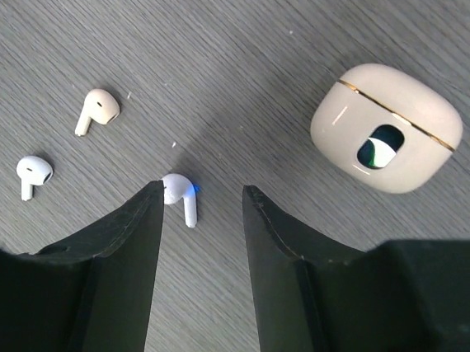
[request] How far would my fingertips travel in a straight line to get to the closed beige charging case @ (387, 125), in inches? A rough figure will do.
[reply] 3 in.
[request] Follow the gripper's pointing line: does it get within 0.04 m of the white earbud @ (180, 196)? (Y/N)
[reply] Y.
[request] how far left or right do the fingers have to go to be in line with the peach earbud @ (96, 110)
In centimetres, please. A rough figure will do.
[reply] Left: 5 cm.
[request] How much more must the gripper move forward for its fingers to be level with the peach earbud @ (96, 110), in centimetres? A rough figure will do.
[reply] 4 cm.
